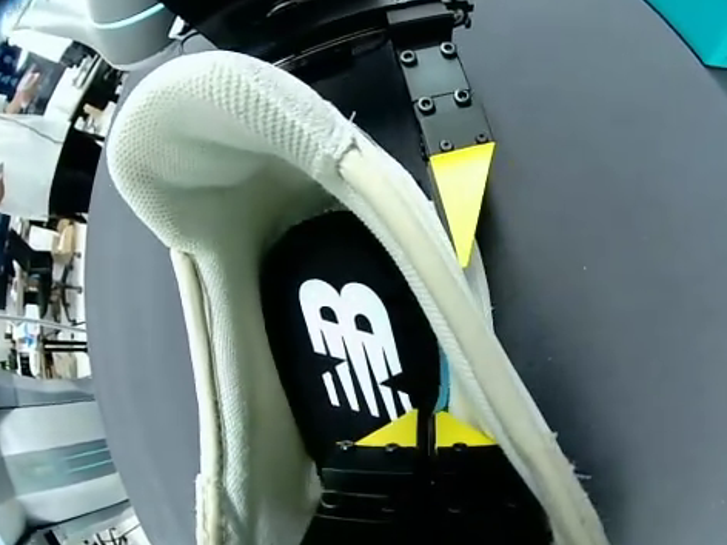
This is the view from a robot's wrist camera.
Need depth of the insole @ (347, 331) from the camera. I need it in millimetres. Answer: Approx. 106 millimeters.
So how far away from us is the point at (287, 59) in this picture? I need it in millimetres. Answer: Approx. 104 millimeters.
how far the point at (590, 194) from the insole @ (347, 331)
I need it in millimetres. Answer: Approx. 117 millimeters.
